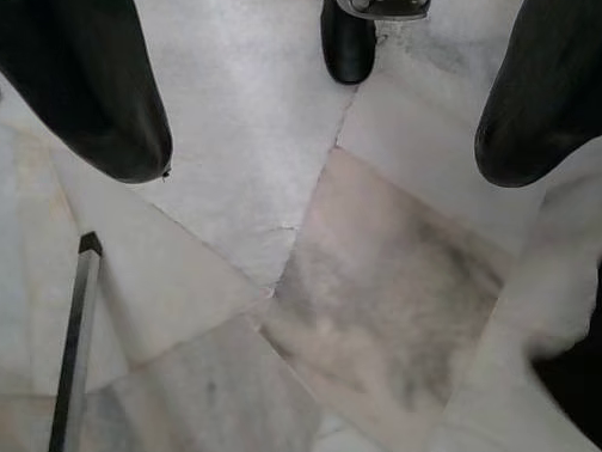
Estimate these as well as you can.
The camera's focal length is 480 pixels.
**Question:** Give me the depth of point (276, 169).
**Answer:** 62.3 cm

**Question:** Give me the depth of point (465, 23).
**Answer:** 58.9 cm

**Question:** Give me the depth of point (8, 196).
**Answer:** 64.1 cm

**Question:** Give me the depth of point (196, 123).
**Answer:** 61.4 cm

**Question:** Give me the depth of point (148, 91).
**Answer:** 8.8 cm

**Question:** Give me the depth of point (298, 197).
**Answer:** 62.9 cm

